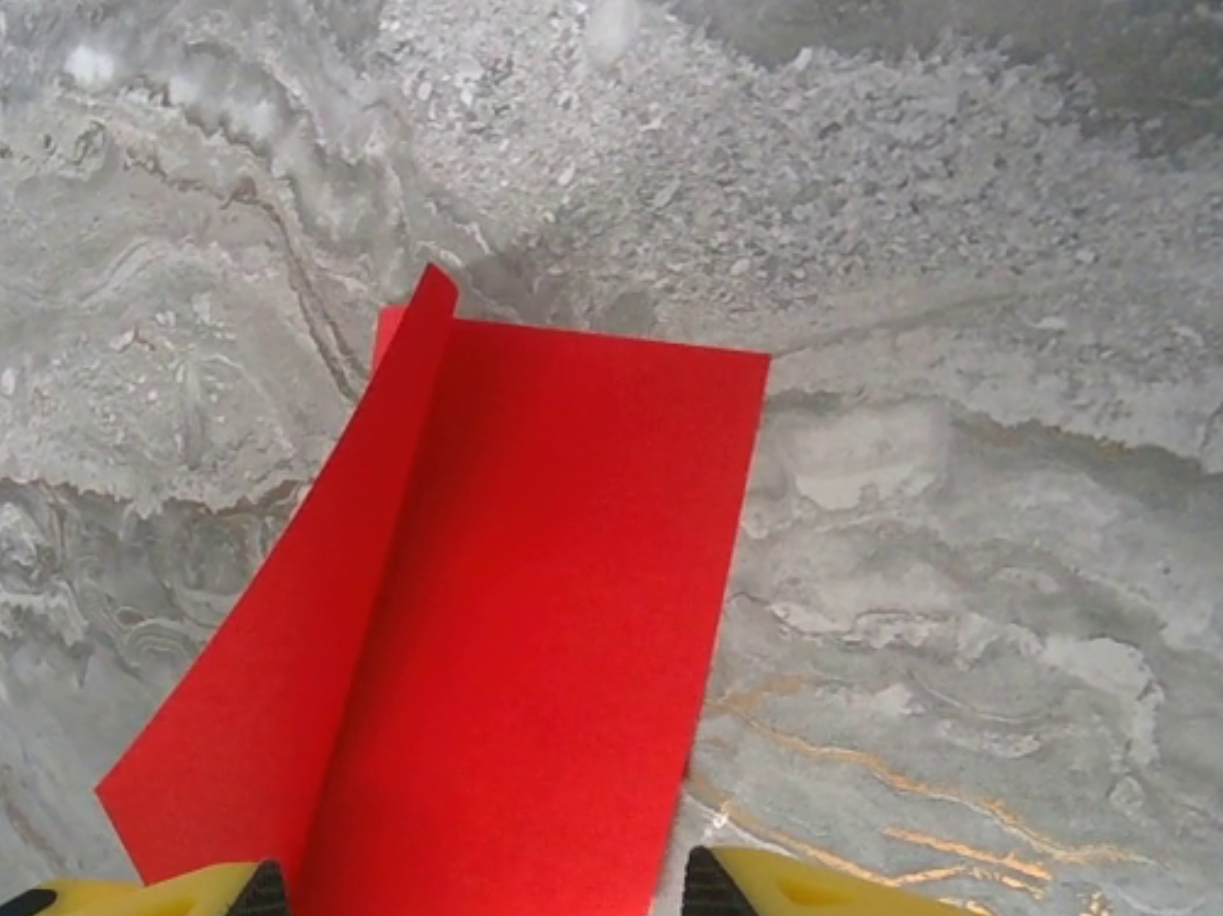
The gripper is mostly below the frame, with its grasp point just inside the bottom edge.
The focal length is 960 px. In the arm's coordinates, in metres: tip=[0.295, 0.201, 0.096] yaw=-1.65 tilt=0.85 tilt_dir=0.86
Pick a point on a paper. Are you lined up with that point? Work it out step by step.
Paper: pixel (520, 661)
Going straight down, the gripper lands at: (823, 756)
Error right in the image ≈ -0.057 m
Error up in the image ≈ 0.014 m
Image right, in the arm's axes = (cos(yaw), sin(yaw)) = (cos(-1.65), sin(-1.65)) = (-0.079, -0.997)
Image up, in the arm's axes = (-sin(yaw), cos(yaw)) = (0.997, -0.079)
Move = error right * image right + error up * image up = -0.057 * (-0.079, -0.997) + 0.014 * (0.997, -0.079) = (0.018, 0.056) m
Target = tip + move = (0.295, 0.201) + (0.018, 0.056) = (0.313, 0.257) m
Distance to move = sqrt(0.018^2 + 0.056^2) = 0.059 m
Lined up (within 0.02 m)? 0.059 >= 0.02, so no
